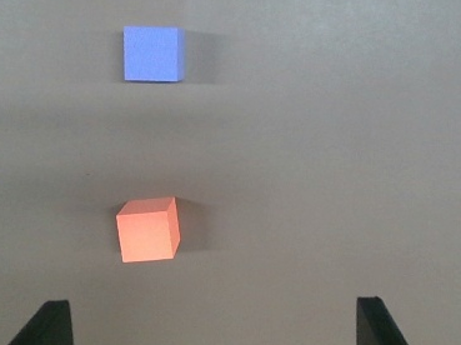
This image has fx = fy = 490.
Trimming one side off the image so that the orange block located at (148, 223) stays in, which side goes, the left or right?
Right

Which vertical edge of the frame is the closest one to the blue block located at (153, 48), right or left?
Left

